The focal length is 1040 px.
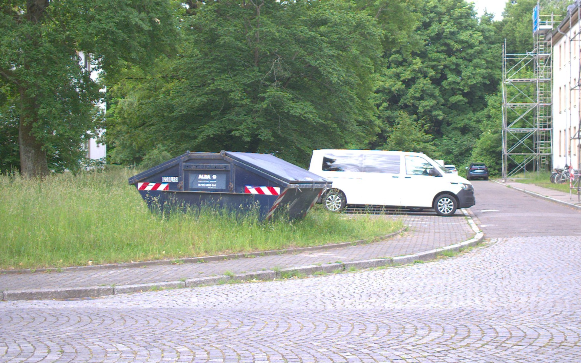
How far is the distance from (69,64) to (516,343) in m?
27.2

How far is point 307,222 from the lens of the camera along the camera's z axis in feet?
62.2

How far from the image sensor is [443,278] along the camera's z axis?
551 inches

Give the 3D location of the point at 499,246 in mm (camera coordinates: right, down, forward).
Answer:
(4188, 1345, 20568)

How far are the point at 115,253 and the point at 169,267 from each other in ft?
2.99

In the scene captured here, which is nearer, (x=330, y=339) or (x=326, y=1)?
(x=330, y=339)

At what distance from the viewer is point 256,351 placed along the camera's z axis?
8145 mm

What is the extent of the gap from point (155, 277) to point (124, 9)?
69.6 feet

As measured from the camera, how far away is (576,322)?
961 cm

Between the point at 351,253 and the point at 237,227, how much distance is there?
79.9 inches

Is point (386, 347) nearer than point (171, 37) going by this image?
Yes

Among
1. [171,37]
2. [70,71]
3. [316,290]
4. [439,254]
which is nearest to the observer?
[316,290]

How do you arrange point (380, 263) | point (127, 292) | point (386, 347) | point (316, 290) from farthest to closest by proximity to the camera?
point (380, 263) → point (127, 292) → point (316, 290) → point (386, 347)

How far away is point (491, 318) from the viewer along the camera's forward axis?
9891 mm

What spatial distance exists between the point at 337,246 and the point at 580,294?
22.4ft

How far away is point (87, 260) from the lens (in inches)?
603

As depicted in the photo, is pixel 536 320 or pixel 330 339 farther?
pixel 536 320

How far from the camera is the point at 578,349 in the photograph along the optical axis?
27.3ft

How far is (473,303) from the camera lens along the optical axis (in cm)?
1125

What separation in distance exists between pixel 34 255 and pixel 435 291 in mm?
6155

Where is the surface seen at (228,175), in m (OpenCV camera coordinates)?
(-1.09, -0.03, 18.92)

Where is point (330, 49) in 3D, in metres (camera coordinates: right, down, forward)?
(1.93, -5.89, 47.79)

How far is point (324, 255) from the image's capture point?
1752 centimetres
